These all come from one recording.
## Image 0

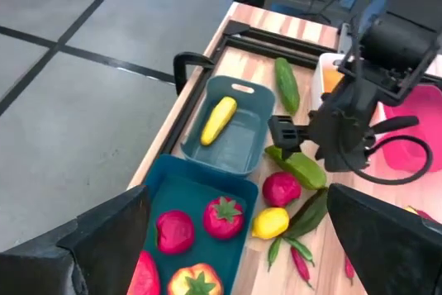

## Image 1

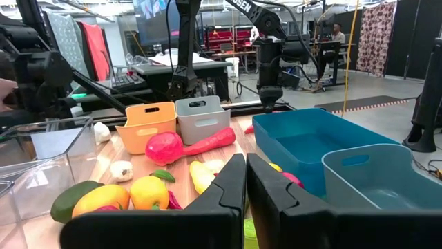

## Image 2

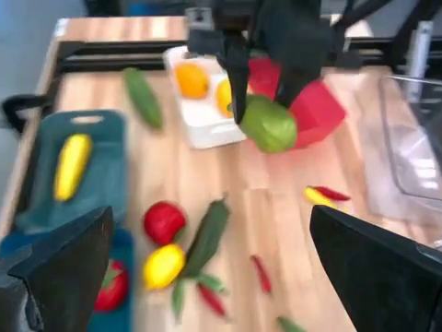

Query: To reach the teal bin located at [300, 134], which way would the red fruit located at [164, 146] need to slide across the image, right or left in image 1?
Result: Right
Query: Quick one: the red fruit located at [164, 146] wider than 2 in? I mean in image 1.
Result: Yes
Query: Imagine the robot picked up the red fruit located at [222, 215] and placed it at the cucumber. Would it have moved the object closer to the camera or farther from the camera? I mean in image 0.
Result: Farther
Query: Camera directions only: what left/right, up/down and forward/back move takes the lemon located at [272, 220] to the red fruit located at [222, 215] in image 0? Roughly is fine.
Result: 3 in to the left / 1 in up / 1 in back
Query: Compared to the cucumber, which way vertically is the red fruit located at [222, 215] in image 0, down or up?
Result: Down
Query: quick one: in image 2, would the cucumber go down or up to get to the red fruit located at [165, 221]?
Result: Down
